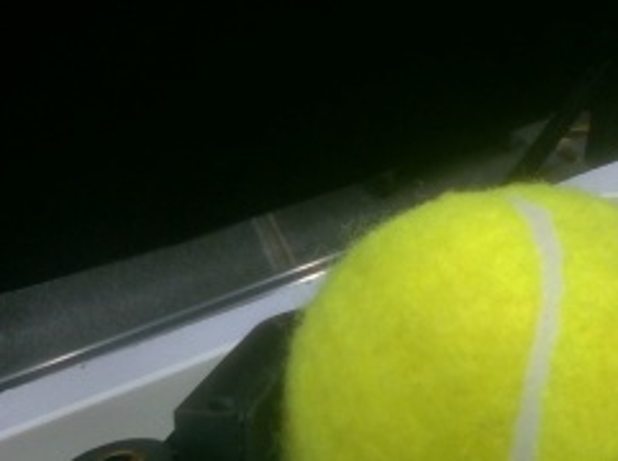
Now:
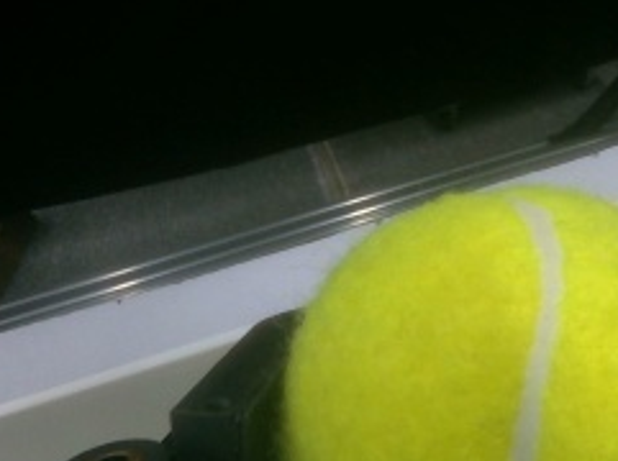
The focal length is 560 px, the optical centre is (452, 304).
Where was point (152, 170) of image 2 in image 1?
[98, 253]
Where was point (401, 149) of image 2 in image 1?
[343, 216]
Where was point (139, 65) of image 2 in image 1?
[83, 156]
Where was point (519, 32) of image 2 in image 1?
[442, 104]
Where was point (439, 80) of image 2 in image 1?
[373, 151]
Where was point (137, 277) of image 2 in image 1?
[85, 360]
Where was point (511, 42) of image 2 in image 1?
[436, 113]
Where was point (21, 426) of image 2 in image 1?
[26, 448]
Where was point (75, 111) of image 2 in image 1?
[19, 202]
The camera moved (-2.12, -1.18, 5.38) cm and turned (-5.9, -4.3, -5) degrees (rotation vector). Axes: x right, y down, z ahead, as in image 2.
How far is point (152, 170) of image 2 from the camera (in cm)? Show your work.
In image 1: (98, 253)
Lens distortion: small
With the camera's turn undone = (98, 253) rotated by (5.9, 4.3, 5) degrees = (157, 169)
Disparity in x = 157 − 152 = 5 px, too small to triangulate
Depth by eye ≈ 103.1 cm
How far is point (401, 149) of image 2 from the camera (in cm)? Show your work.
In image 1: (343, 216)
Lens distortion: small
With the camera's turn undone = (343, 216) rotated by (5.9, 4.3, 5) degrees = (395, 150)
Disparity in x = 395 − 401 = -6 px, too small to triangulate
Depth by eye ≈ 142.0 cm
